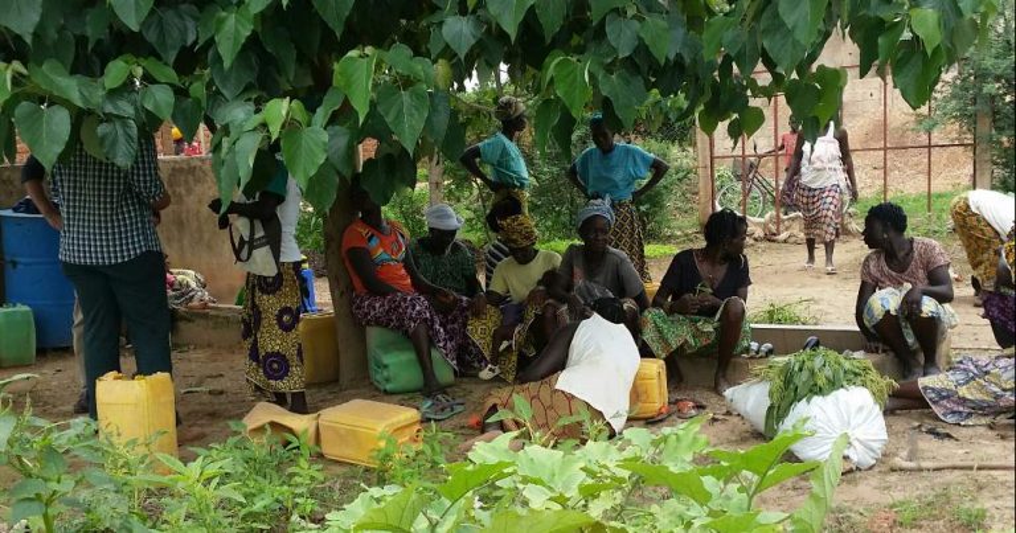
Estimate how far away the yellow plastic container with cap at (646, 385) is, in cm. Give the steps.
Edge pixels: (649, 357), (649, 420)
Physical span ≈ 28.1 cm
Span in pixels = 420 − 357 = 63 px
Focal length ≈ 1090 px
Distance from the camera = focal length × physical span / span in pixels = 1090 × 28.1 / 63 = 486.2 cm
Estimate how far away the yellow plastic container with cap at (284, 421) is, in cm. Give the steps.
Edge pixels: (241, 421), (317, 429)
Physical span ≈ 31.1 cm
Span in pixels = √((317 − 241)² + (429 − 421)²) = 76 px
Distance from the camera = focal length × physical span / span in pixels = 1090 × 31.1 / 76 = 446.0 cm
